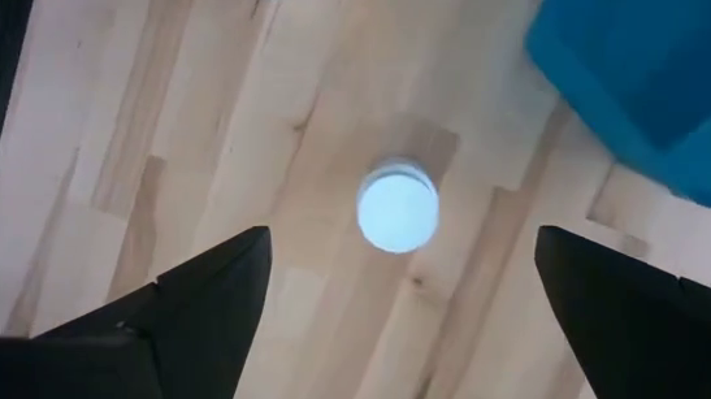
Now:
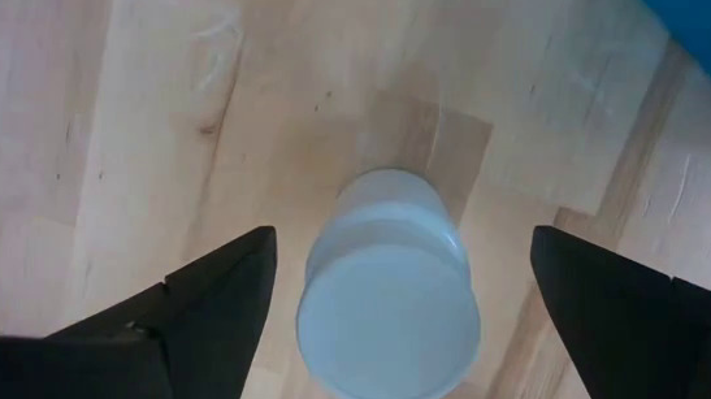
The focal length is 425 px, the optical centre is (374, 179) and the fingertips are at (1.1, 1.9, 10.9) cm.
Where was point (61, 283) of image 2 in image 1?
[200, 211]
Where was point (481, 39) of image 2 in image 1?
[456, 88]
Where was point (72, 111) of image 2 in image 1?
[220, 112]
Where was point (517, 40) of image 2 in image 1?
[476, 91]
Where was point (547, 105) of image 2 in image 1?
[492, 128]
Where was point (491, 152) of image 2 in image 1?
[460, 152]
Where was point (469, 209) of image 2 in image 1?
[445, 183]
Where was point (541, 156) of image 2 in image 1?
[487, 156]
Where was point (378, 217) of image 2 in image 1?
[397, 170]
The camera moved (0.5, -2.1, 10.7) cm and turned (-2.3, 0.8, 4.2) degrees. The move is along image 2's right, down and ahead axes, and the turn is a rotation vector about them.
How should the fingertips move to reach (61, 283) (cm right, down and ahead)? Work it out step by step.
In image 1: (200, 211)
Lens distortion: small
With the camera's turn undone = (200, 211) rotated by (2.3, -0.8, -4.2) degrees = (196, 207)
Disparity in x = 196 - 61 = 135 px
Pixels from centre = 196 - 374 = -178 px
Depth = (focal length · move right - pixels from centre · move ahead) / disparity = (425 · 0.5 - (-178) · 10.7) / 135 = (212.5 - (-1904.6)) / 135 = 2117.1 / 135 = 15.7 cm
Right of the camera = (x - centre x) · depth / focal length = (61 - 374) · 15.7 / 425 = -11.6 cm
Down from the camera = (y - centre y) · depth / focal length = (283 - 179) · 15.7 / 425 = 3.8 cm
From the fingertips = (right, down, depth) - fingertips = (-11.6, 3.8, 15.7) - (1.1, 1.9, 10.9) = (-12.7, 1.9, 4.8) cm
Would the fingertips close on that exact spot? no
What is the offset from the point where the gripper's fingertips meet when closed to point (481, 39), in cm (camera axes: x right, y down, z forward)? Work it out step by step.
In image 1: (456, 88)
Lens distortion: small
With the camera's turn undone = (456, 88) rotated by (2.3, -0.8, -4.2) degrees = (443, 65)
Disparity in x = 443 - 481 = -38 px
Pixels from centre = 443 - 374 = 69 px
Depth = (focal length · move right - pixels from centre · move ahead) / disparity = (425 · 0.5 - 69 · 10.7) / (-38) = (212.5 - 738.3) / (-38) = -525.8 / (-38) = 13.8 cm
Right of the camera = (x - centre x) · depth / focal length = (481 - 374) · 13.8 / 425 = 3.5 cm
Down from the camera = (y - centre y) · depth / focal length = (39 - 179) · 13.8 / 425 = -4.5 cm
From the fingertips = (right, down, depth) - fingertips = (3.5, -4.5, 13.8) - (1.1, 1.9, 10.9) = (2.4, -6.4, 2.9) cm
Would the fingertips close on that exact spot? no
